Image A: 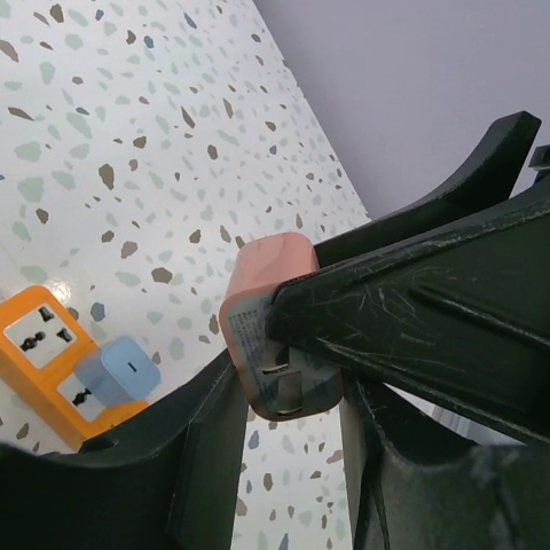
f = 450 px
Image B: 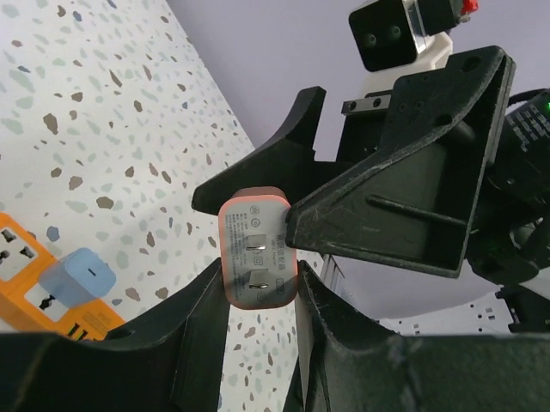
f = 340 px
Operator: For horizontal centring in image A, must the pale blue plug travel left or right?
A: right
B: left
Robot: A
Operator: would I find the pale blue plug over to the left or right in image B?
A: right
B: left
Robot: B
